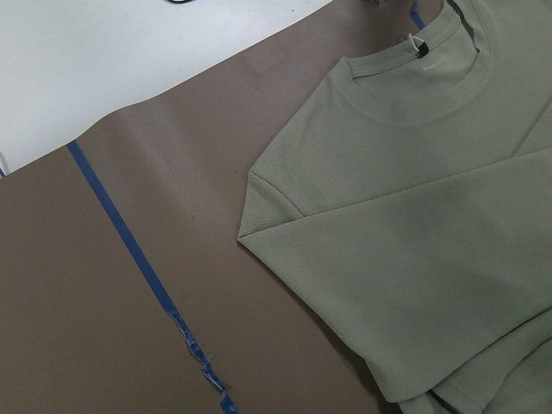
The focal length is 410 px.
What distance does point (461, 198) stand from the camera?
42.1cm

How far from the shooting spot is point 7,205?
1.276 feet

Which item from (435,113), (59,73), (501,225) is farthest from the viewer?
(59,73)

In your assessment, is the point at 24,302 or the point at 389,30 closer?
the point at 24,302

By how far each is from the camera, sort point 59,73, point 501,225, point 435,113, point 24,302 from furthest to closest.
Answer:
point 59,73, point 435,113, point 501,225, point 24,302

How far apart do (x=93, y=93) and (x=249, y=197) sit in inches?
11.33

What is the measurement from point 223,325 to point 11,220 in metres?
0.224

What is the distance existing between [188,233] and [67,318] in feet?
0.424

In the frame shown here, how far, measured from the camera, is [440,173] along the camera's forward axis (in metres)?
0.428

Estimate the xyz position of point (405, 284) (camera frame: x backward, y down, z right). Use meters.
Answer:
(-0.392, 0.074, 0.124)

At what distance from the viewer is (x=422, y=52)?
46.4 cm

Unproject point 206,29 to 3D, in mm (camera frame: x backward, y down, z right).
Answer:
(-581, -250, -98)

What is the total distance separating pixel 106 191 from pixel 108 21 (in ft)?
1.010

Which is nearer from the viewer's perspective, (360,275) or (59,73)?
(360,275)

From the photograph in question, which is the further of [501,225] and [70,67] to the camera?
[70,67]

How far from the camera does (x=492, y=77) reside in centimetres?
46.5

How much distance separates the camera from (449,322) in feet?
1.256

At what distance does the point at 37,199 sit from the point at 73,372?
0.537 feet

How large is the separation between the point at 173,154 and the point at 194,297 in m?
0.143

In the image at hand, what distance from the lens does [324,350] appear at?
37.1 centimetres

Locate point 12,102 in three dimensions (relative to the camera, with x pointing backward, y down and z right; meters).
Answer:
(-0.527, -0.134, -0.339)

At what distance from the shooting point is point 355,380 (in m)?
0.367

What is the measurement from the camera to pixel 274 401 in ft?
1.168
